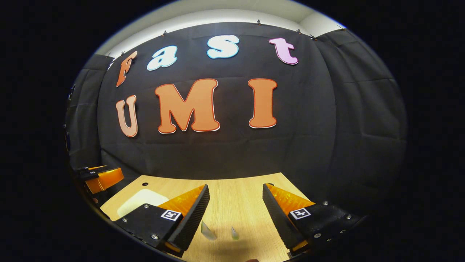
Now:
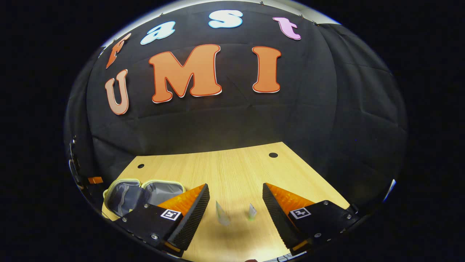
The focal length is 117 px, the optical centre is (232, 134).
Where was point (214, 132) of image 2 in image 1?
[213, 163]
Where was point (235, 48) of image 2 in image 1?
[232, 82]
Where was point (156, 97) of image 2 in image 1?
[162, 128]
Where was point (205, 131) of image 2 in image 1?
[205, 162]
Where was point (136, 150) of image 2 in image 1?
[142, 170]
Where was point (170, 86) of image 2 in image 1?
[173, 119]
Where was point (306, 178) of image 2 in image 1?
hidden
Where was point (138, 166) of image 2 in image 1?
[142, 184]
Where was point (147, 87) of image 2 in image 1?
[154, 116]
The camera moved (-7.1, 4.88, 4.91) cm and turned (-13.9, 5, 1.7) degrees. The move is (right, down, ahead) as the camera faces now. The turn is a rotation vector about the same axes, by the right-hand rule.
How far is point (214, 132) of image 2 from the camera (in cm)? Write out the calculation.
Match in image 1: (213, 163)
Lens distortion: too large to triangulate
Depth ≈ 65.3 cm
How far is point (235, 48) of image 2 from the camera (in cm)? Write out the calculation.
Match in image 1: (232, 82)
Lens distortion: too large to triangulate
Depth ≈ 41.3 cm
